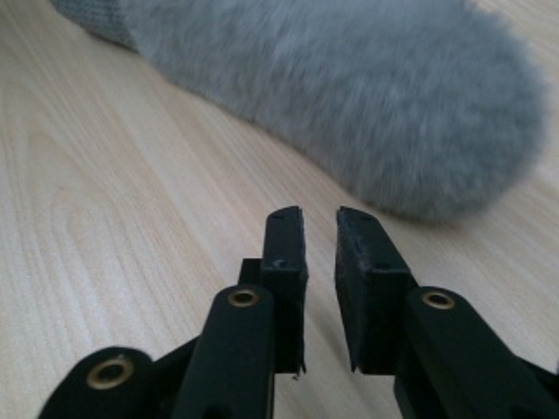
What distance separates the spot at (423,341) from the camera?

6.0cm

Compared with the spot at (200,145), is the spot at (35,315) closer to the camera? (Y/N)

Y

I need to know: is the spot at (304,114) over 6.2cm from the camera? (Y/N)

Y

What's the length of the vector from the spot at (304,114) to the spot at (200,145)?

5.0cm

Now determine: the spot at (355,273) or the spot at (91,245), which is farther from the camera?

the spot at (91,245)

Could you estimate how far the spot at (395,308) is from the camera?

7.1cm

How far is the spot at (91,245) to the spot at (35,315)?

3.0cm

